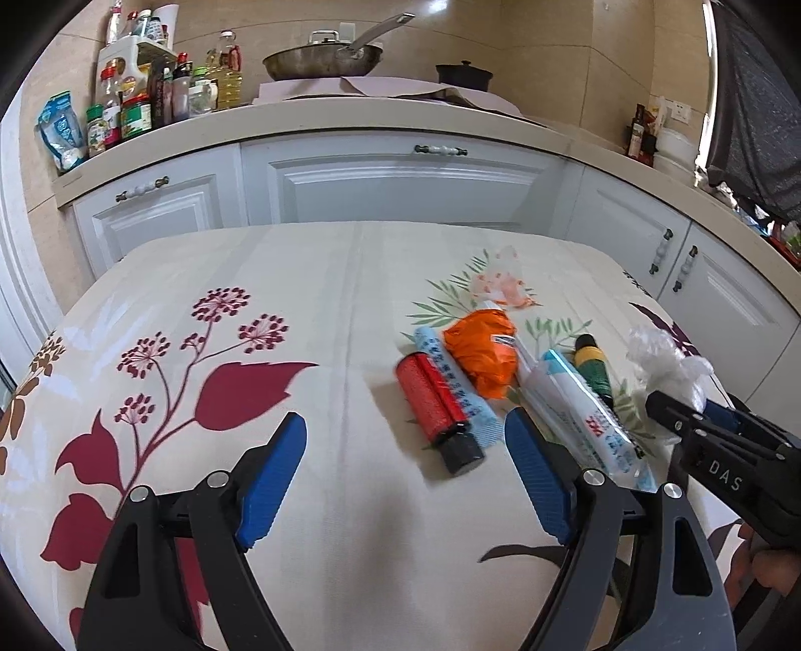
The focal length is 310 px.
Compute the position of the light blue sachet relative to the camera in centimetres. Axis convention: x right, y down, z forward.

[4.4, 4.9, 16.1]

